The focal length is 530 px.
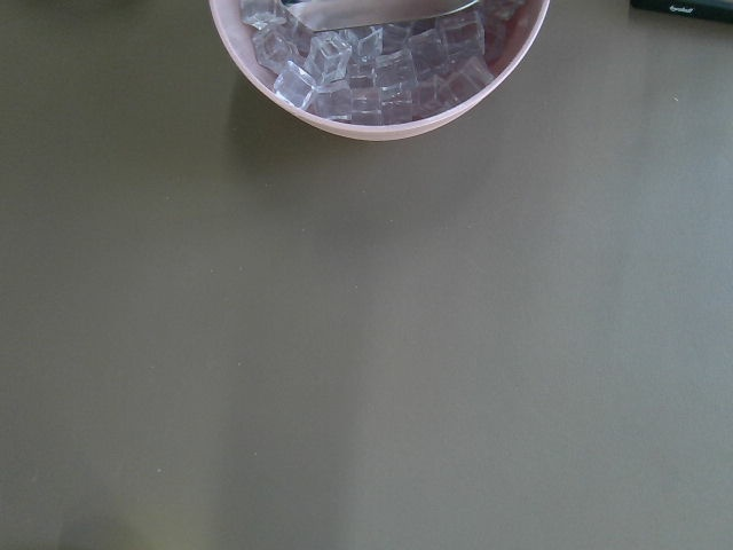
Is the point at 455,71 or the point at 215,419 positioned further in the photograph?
the point at 215,419

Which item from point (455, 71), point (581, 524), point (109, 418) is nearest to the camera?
point (455, 71)

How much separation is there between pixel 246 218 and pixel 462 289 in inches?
6.52

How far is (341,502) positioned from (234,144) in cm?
27.0

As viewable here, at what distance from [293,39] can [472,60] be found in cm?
11.4

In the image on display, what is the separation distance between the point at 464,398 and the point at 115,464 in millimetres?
255

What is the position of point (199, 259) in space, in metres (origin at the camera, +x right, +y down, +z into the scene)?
(-0.124, -0.010, 0.390)

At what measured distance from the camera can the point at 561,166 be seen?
381mm

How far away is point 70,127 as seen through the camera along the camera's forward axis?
0.40 meters

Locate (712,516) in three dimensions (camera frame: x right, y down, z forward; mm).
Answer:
(233, 164, 356)

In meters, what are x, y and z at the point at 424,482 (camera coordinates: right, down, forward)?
(0.039, 0.146, 0.368)

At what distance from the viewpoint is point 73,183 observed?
400 millimetres

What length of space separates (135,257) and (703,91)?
43.2 centimetres

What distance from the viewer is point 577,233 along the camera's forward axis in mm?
377

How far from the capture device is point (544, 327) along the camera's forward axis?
0.37 m

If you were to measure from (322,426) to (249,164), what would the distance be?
199 millimetres

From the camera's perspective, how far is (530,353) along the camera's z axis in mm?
372

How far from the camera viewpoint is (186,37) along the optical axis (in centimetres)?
40.5

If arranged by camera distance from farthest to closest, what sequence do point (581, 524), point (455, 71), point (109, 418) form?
point (109, 418), point (581, 524), point (455, 71)

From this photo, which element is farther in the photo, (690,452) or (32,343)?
(32,343)

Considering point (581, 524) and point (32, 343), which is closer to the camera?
point (581, 524)

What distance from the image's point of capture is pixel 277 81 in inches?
13.13

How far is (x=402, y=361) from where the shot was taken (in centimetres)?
37.6
